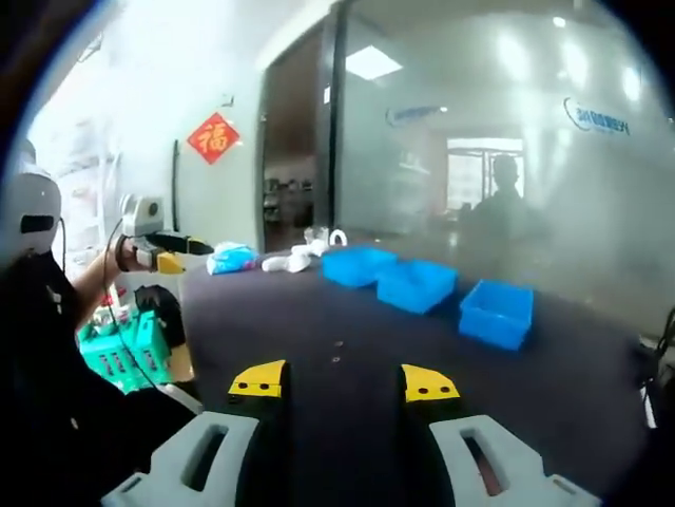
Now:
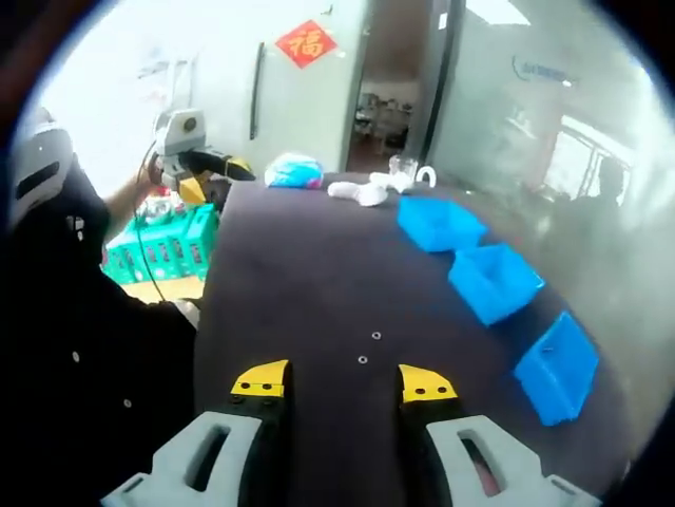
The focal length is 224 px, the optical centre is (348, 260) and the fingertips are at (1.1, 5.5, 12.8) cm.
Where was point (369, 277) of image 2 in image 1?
[317, 314]
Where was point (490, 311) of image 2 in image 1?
[422, 303]
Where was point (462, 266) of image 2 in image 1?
[388, 283]
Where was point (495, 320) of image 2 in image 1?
[428, 307]
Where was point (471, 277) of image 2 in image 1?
[399, 287]
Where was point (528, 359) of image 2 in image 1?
[466, 314]
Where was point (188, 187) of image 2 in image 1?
[166, 258]
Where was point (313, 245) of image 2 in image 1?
[266, 305]
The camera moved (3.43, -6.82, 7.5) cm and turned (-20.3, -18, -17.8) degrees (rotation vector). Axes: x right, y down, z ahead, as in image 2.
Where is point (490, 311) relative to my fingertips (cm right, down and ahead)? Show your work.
In image 1: (422, 303)
Lens distortion: too large to triangulate
Estimated depth ≈ 25.6 cm
Right of the camera ≈ 19.4 cm
Down from the camera ≈ 6.8 cm
Offset = (right, down, depth) − fingertips = (19.4, 6.8, 25.6) − (1.1, 5.5, 12.8) = (18.3, 1.3, 12.8) cm
Would closing now pinch that exact spot? no
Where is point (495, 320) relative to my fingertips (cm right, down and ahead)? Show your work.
In image 1: (428, 307)
Lens distortion: too large to triangulate
Estimated depth ≈ 26.1 cm
Right of the camera ≈ 20.8 cm
Down from the camera ≈ 8.5 cm
Offset = (right, down, depth) − fingertips = (20.8, 8.5, 26.1) − (1.1, 5.5, 12.8) = (19.7, 3.0, 13.3) cm
Would closing now pinch that exact spot? no
